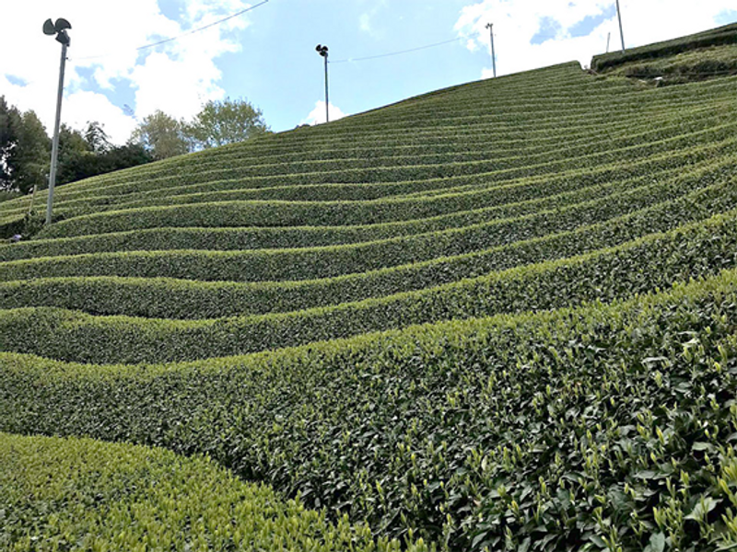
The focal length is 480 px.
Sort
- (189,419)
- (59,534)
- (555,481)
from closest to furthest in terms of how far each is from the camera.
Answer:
1. (555,481)
2. (59,534)
3. (189,419)

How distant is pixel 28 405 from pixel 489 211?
1068cm

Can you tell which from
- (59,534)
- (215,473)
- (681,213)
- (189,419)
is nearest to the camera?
(59,534)

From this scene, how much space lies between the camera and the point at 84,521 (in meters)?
4.07

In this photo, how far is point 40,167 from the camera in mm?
39656

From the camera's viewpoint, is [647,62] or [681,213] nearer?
[681,213]

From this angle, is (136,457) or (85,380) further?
(85,380)

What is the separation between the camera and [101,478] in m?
4.86

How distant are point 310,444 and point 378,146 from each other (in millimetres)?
20181

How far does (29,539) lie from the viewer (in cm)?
381

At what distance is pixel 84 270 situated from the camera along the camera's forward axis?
46.5 feet

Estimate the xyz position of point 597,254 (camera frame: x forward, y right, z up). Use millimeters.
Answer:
(7250, 3454, 327)

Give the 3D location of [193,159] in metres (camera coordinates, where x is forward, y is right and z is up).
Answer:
(27.61, -10.08, 6.70)

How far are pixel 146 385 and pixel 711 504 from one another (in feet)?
24.2

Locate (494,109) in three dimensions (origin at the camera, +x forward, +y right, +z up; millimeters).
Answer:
(27812, 7279, 9626)

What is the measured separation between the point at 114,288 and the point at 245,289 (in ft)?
12.5

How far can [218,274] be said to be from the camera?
12.8m

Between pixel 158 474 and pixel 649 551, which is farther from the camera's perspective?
pixel 158 474

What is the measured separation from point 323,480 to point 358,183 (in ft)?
50.4

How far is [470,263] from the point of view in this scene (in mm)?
9539

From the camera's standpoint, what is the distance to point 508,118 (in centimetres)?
2519

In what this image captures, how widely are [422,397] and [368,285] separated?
532 cm

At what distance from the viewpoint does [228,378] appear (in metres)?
6.94
